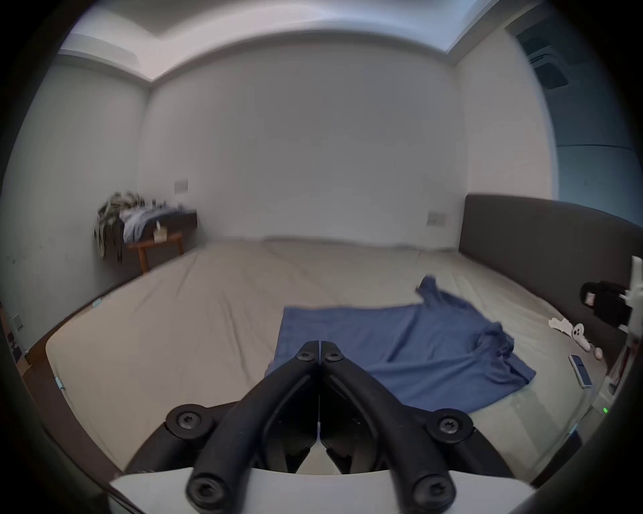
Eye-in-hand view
The spot at 229,262 has a depth from the camera of 0.915 m.
From the spot at 234,236 to the spot at 360,145 it is 1.225 m.
Seen from the camera, the spot at 360,145 lies at a depth of 1.227 m.
Of the spot at 414,393 and the spot at 234,236, nearest the camera position is the spot at 414,393.
The distance from the camera to the spot at 365,125 comes out to 1.178 m.
The estimated depth of the spot at 227,121 from the camera is 1.190 m.
